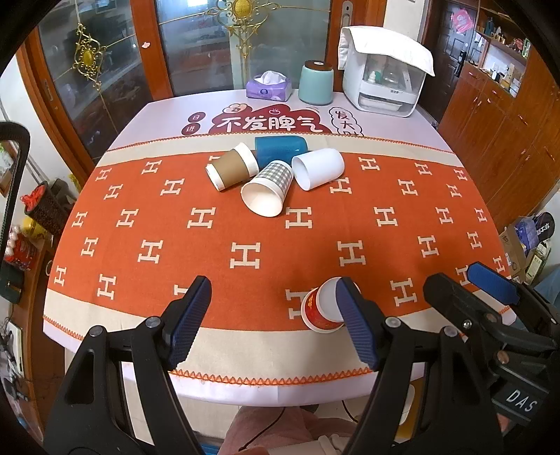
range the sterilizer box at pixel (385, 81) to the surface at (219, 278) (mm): 731
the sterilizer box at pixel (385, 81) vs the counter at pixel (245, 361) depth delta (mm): 270
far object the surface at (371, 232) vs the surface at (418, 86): surface at (418, 86)
